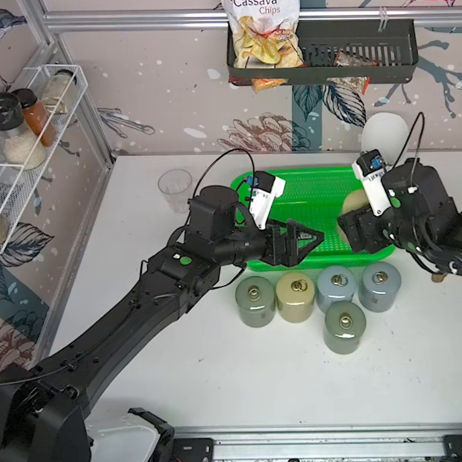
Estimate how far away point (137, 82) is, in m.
1.11
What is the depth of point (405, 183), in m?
0.53
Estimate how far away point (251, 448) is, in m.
0.76
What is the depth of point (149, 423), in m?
0.64
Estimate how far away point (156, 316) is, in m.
0.52
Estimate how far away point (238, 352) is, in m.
0.90
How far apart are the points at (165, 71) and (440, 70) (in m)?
0.70
